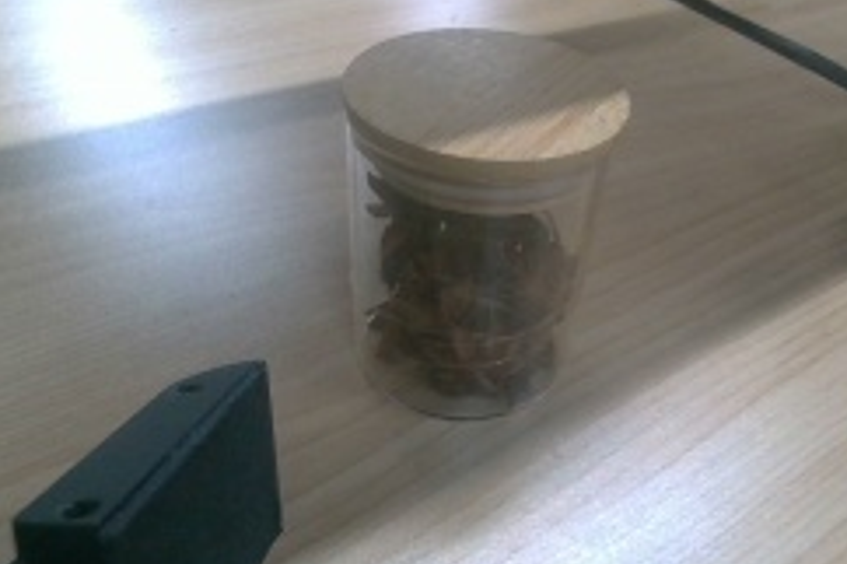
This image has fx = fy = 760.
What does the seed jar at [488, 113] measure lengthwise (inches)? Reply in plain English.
Tip to tip, the seed jar at [488, 113] measures about 4.0 inches.

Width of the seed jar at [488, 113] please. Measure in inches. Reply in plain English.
The width of the seed jar at [488, 113] is 2.3 inches.

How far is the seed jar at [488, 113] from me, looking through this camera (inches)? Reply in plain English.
From the lens, the seed jar at [488, 113] is about 6.6 inches away.

